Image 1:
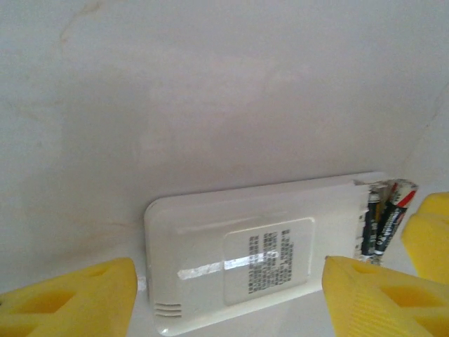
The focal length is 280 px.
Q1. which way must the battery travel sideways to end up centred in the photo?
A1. left

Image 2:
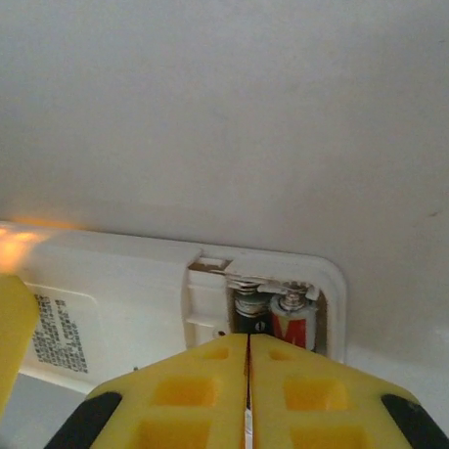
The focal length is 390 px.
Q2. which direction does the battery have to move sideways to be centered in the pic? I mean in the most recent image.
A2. left

